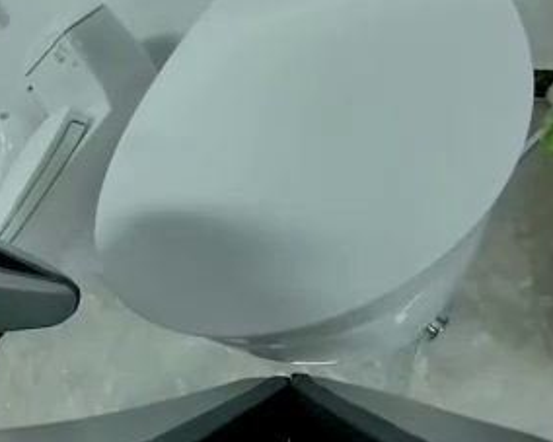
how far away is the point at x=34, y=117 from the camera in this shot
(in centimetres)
128.6
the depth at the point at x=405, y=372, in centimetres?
44.1
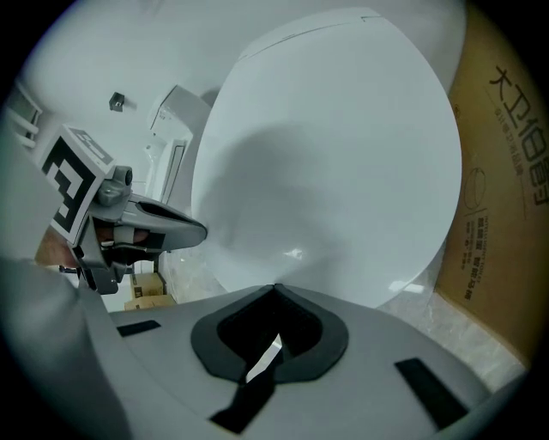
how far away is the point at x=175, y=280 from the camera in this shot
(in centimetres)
132.2
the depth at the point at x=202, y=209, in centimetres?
18.1
